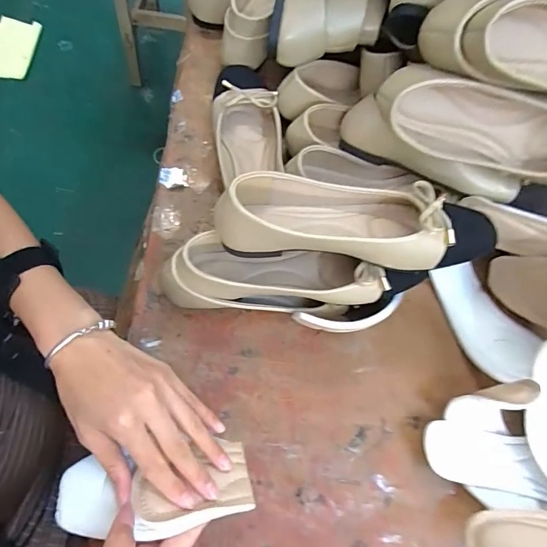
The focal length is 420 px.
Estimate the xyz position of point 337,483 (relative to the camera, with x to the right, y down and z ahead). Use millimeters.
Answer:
(61, 207, 418)

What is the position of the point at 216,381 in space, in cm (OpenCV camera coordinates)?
(-6.1, 11.4, 43.5)

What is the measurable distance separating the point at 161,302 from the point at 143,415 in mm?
184

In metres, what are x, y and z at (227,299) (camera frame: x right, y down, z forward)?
(-0.048, 0.026, 0.416)

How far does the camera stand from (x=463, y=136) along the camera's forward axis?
0.440m

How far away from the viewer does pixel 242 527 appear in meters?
0.393

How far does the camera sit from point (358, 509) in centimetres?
41.2

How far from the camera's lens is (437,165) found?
18.06 inches

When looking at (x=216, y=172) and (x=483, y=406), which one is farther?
(x=216, y=172)

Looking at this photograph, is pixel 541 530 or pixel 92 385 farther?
pixel 541 530

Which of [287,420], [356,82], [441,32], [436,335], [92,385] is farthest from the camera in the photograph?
[356,82]

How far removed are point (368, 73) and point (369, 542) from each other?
0.502m

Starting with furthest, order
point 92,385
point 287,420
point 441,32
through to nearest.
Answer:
point 287,420
point 441,32
point 92,385

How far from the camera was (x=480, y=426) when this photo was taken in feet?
1.450

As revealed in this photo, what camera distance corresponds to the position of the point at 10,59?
1.383m

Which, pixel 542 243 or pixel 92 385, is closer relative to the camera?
pixel 92 385

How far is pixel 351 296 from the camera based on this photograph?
40.6 centimetres

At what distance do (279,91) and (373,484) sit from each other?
0.453 metres

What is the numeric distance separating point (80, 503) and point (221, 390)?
169 millimetres

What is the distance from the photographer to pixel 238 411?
428 millimetres

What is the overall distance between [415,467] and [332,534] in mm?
106

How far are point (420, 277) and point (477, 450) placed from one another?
18.2cm

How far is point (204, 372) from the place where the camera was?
1.434 feet
